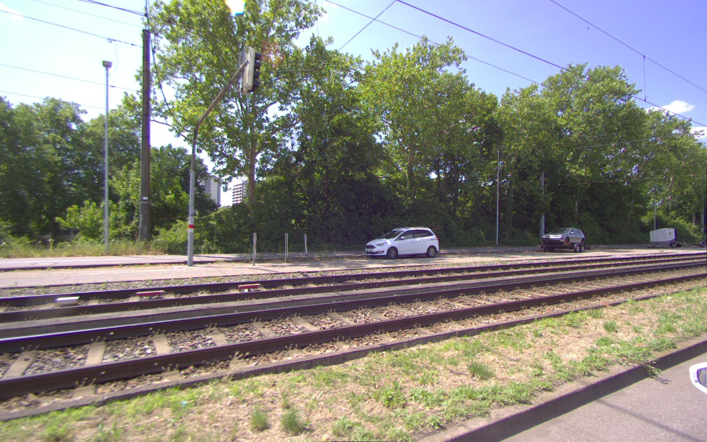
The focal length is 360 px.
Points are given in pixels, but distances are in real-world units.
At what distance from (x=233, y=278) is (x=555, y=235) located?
2600 centimetres

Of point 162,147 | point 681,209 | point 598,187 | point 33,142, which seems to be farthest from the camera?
point 162,147

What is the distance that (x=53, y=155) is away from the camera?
189 ft

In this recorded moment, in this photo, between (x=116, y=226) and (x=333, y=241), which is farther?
(x=333, y=241)

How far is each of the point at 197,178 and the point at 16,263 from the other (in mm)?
69680

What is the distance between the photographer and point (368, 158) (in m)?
23.0

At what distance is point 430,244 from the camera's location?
20.7 meters

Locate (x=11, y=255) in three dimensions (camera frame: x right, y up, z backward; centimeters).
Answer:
(-1391, -123, -1466)

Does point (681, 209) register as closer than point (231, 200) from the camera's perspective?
No

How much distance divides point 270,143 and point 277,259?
8525 millimetres

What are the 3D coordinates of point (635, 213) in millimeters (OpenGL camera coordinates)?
(36284, 1309, -47204)

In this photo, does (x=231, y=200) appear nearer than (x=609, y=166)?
Yes

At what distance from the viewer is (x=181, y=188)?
21406 millimetres

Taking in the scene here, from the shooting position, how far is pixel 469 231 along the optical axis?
105ft

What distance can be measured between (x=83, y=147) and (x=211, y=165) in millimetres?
66215

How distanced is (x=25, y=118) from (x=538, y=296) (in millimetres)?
71903

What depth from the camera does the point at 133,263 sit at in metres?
14.1

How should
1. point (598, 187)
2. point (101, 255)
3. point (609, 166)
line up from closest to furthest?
point (101, 255) → point (598, 187) → point (609, 166)

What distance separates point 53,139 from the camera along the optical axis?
61129 mm

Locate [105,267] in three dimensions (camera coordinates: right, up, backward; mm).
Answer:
(-8539, -1431, -12335)

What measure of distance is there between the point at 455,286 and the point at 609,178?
4352 centimetres

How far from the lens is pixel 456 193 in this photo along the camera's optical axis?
3886cm

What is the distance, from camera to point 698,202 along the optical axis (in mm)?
61151
